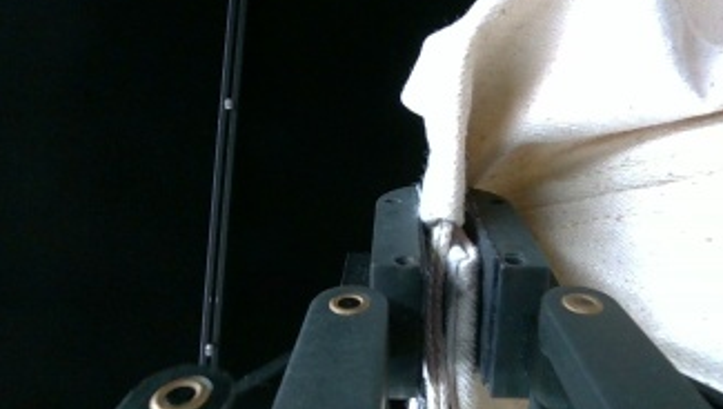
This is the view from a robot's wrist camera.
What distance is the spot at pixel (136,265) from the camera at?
1.060 meters
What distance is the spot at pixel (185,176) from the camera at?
1.074 meters
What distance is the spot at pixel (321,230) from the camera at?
1.165 meters
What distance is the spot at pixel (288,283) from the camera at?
1.148 meters
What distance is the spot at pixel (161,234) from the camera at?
1.068 meters
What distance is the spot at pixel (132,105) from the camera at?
1.044 meters
